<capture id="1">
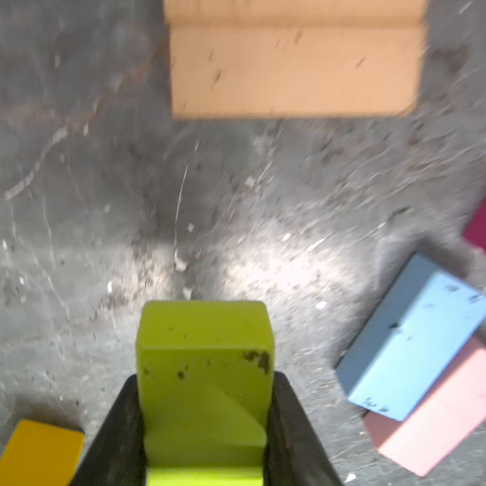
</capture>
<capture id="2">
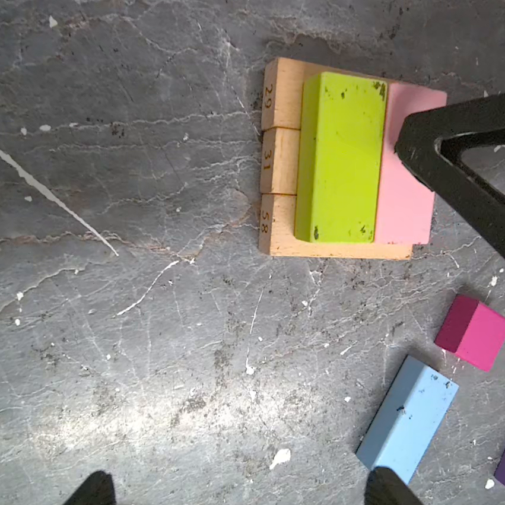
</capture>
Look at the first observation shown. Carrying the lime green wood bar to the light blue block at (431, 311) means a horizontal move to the right in the frame.
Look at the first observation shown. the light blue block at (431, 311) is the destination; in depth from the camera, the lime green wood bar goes farther
